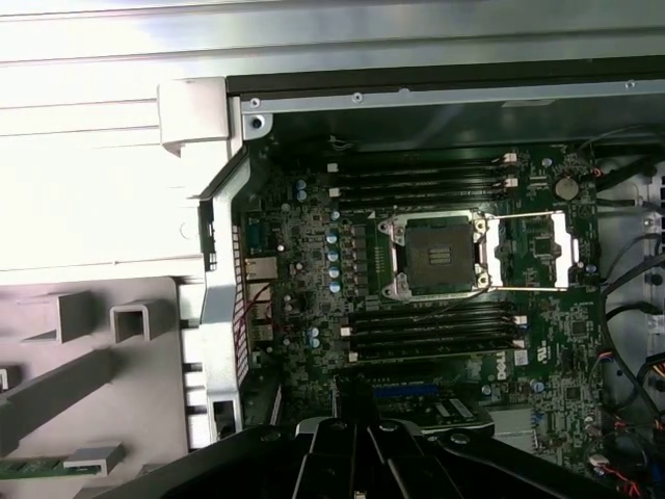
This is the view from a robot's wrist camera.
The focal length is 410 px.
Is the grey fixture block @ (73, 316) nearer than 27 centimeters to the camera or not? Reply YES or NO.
NO
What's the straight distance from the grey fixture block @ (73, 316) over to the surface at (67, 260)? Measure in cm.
Looks like 5.8 centimeters.
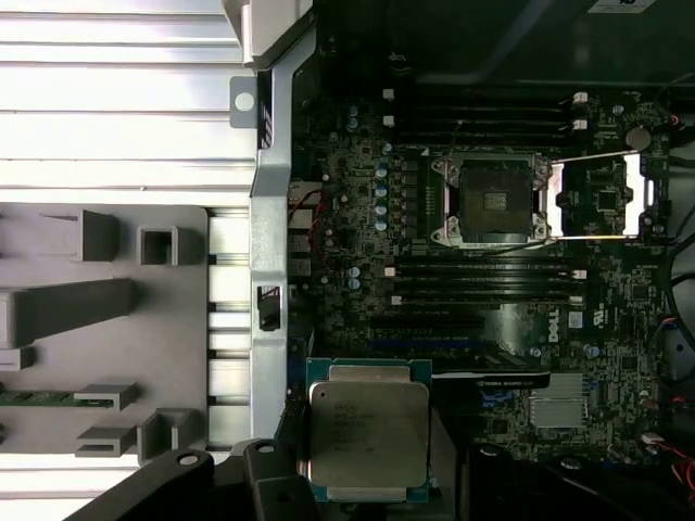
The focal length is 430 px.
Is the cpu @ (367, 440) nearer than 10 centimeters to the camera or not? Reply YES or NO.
NO
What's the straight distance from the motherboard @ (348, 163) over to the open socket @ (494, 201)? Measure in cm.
Looks like 12.0 centimeters.
